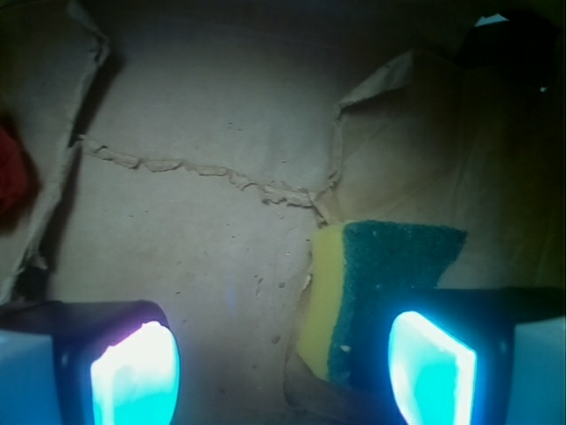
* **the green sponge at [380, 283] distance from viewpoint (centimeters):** 8.5
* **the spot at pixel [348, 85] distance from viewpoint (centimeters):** 12.8
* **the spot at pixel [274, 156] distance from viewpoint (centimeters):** 12.7
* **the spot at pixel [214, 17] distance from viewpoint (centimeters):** 12.9
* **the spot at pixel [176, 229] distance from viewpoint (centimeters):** 12.2
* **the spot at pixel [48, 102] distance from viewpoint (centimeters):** 12.0
